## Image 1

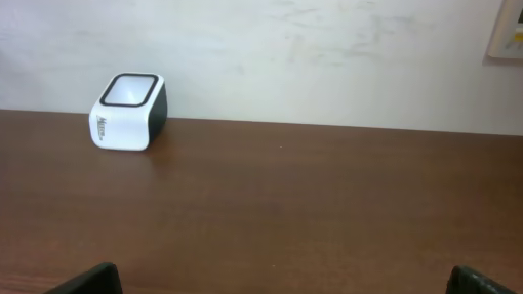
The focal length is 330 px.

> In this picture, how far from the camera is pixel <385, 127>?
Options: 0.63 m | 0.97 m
0.63 m
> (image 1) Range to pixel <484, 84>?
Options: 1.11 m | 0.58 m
0.58 m
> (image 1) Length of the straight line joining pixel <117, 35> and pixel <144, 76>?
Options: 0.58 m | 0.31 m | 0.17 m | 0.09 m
0.09 m
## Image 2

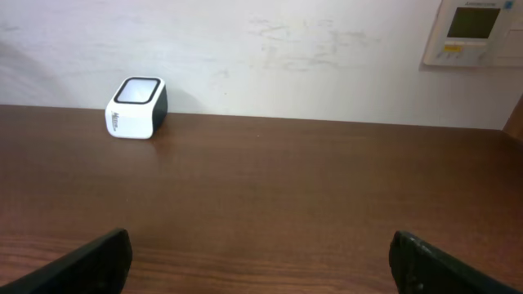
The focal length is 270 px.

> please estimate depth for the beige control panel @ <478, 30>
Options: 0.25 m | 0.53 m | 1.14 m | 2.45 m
0.53 m
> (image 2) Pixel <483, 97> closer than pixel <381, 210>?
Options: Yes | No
No
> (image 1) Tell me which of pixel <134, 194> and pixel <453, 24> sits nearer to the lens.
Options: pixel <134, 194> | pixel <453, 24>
pixel <134, 194>
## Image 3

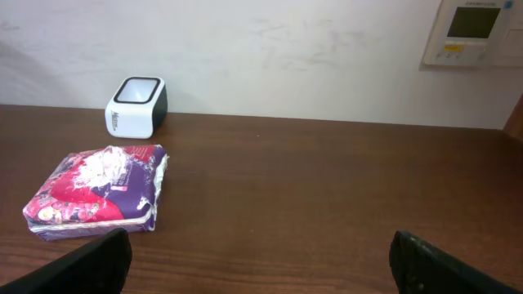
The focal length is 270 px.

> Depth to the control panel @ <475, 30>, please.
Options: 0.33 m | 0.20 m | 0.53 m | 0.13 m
0.53 m
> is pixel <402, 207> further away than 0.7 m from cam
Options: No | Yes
No
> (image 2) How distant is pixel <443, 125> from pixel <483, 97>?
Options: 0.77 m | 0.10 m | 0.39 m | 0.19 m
0.10 m
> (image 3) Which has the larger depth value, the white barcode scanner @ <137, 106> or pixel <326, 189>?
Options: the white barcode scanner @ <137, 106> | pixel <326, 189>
the white barcode scanner @ <137, 106>
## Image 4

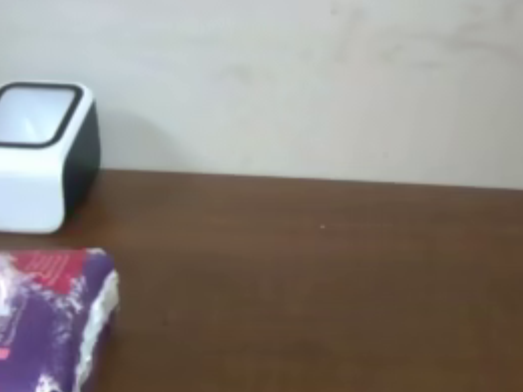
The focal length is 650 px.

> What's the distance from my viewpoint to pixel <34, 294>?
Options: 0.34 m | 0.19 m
0.34 m
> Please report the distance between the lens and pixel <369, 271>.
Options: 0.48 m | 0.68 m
0.48 m
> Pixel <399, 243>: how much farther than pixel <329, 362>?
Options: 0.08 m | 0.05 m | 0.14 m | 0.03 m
0.14 m
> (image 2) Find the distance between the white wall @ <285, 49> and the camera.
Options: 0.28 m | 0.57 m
0.57 m
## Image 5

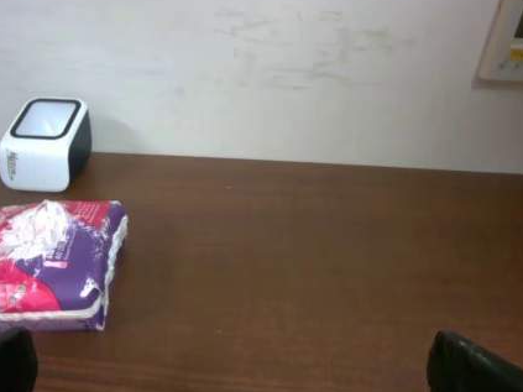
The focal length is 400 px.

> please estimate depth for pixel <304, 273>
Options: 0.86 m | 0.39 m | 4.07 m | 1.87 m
0.39 m
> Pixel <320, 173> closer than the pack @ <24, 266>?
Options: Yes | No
No
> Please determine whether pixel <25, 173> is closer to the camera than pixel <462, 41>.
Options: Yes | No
Yes
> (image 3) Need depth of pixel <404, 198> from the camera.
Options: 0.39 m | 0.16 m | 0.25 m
0.39 m
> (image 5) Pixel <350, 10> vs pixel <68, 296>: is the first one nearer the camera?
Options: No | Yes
No
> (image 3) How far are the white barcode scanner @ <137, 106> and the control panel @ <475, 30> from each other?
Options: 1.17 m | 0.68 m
0.68 m
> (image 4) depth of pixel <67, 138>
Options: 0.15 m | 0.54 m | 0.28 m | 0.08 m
0.54 m
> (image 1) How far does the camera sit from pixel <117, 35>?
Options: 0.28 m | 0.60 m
0.60 m
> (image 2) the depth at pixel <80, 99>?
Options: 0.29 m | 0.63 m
0.63 m
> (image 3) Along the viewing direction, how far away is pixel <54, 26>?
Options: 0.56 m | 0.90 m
0.56 m
